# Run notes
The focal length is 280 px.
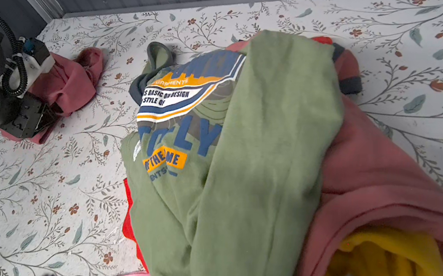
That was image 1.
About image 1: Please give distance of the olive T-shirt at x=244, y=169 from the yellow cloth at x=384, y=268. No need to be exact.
Roughly 12 centimeters.
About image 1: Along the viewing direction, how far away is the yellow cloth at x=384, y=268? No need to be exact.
Roughly 22 centimeters.
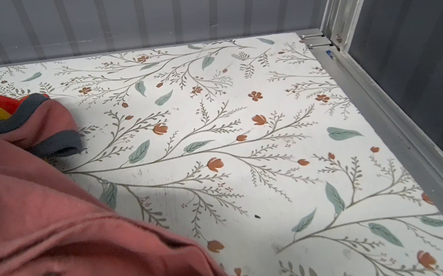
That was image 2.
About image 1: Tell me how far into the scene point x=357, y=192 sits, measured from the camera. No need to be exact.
Roughly 17 centimeters.
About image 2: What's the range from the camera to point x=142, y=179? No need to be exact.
Roughly 25 centimeters.
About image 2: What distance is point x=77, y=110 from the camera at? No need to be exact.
Roughly 32 centimeters.
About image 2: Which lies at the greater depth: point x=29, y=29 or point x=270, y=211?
Point x=29, y=29.
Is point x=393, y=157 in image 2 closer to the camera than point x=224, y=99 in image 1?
No.
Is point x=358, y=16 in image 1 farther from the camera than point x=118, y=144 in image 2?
Yes.
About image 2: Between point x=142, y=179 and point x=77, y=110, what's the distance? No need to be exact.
Roughly 13 centimeters.
